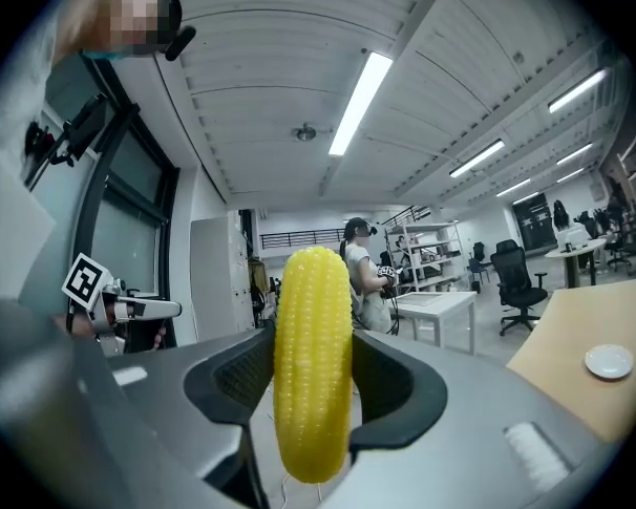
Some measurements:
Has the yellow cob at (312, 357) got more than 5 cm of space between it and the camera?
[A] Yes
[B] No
[A]
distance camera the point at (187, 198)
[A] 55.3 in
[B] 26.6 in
[A]
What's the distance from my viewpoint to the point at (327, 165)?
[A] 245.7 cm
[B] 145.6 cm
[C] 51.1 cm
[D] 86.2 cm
[A]
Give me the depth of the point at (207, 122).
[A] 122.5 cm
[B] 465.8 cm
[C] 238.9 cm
[A]
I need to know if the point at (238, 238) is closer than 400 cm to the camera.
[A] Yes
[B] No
[A]
